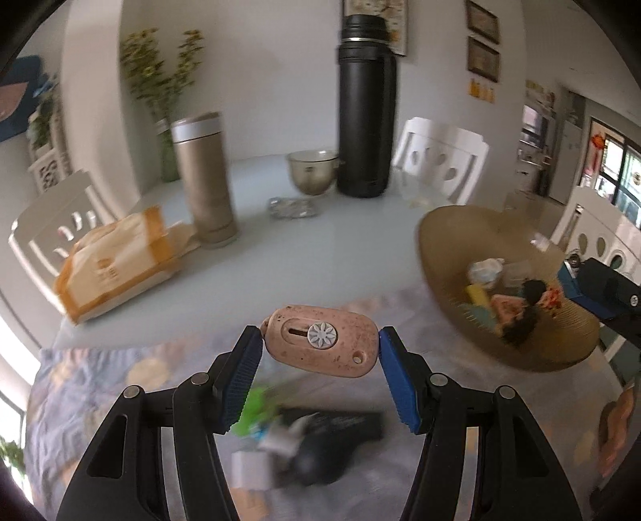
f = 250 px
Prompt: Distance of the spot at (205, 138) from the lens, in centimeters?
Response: About 26.4 centimeters.

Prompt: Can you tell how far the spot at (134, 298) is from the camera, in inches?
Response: About 10.5 inches.

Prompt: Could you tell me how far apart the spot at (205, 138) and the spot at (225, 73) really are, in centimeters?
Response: About 57.5 centimeters.

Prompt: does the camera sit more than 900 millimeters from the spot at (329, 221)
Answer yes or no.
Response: No.

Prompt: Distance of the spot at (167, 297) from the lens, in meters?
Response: About 0.272 meters.

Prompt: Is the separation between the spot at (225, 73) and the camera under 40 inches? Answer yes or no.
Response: Yes.

